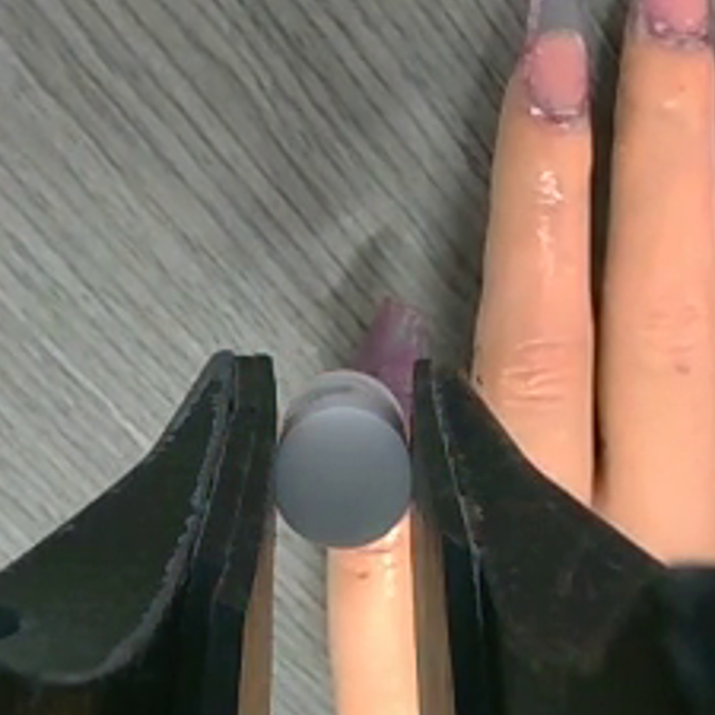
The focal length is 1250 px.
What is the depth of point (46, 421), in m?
0.194
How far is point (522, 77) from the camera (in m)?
0.170
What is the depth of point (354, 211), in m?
0.190
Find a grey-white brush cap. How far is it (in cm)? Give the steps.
Pixel: (341, 462)
Endpoints: (341, 373), (341, 548)
Size in the image = 548 - 373 = 175 px
Actual size ≈ 2.1 cm
Depth = focal length * actual size / size in the image = 1250 * 2.1 / 175 = 15.0 cm
